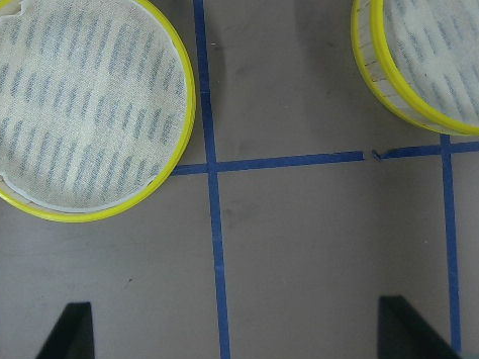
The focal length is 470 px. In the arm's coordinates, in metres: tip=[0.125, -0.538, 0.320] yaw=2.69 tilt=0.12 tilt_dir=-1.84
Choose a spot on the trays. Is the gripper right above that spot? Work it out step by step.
Trays: at (75, 97)
Going straight down, the gripper lands at: (218, 203)
Gap right in the picture ≈ -0.134 m
Gap up in the picture ≈ 0.107 m
Picture right, in the arm's axes = (cos(yaw), sin(yaw)) = (cos(2.69), sin(2.69)) = (-0.900, 0.436)
Picture up, in the arm's axes = (-sin(yaw), cos(yaw)) = (-0.436, -0.900)
Move = gap right × picture right + gap up × picture up = -0.134 × (-0.900, 0.436) + 0.107 × (-0.436, -0.900) = (0.074, -0.155) m
New position = tip + move = (0.125, -0.538) + (0.074, -0.155) = (0.199, -0.693) m
Distance to move = √(0.074² + (-0.155)²) = 0.172 m
Lined up (within 0.02 m)? 0.172 ≥ 0.02, so no
